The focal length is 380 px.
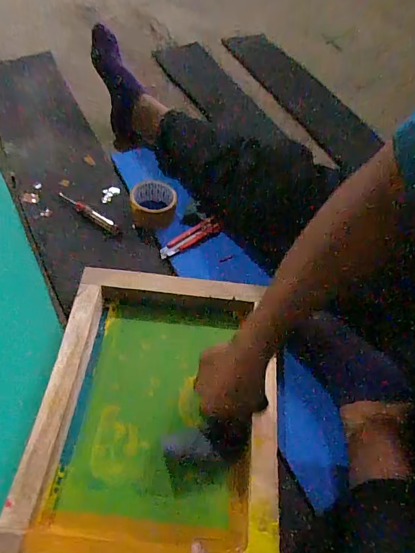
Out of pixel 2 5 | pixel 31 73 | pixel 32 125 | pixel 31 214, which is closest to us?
pixel 2 5

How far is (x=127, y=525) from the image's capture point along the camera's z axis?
0.433 meters

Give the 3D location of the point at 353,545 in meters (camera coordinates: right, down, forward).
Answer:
(0.163, 0.300, 0.400)

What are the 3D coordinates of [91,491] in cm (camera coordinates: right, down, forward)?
(-14.6, 27.1, 45.9)

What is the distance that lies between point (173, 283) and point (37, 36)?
1.206ft

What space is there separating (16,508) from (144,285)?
34.4 cm

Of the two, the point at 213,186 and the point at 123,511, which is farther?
the point at 213,186

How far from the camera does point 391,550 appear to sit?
38.5cm

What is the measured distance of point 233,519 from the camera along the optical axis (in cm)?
43.7

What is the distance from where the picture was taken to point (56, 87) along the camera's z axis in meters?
0.586

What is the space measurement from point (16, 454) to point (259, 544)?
14.00 inches

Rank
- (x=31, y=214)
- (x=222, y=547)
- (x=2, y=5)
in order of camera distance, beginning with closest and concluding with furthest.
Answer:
(x=222, y=547) → (x=2, y=5) → (x=31, y=214)

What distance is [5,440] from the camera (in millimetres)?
524

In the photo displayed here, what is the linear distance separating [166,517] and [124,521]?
0.050 m

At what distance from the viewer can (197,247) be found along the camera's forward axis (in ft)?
2.452

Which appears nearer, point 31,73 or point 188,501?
point 188,501

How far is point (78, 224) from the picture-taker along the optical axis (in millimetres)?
747

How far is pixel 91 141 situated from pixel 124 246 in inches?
7.66

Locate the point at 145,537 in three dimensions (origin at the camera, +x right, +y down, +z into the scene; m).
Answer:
(-0.073, 0.306, 0.423)

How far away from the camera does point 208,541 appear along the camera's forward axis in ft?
1.383

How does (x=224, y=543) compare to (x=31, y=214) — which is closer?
(x=224, y=543)

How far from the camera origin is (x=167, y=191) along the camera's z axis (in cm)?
72.9

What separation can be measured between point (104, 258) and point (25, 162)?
8.39 inches
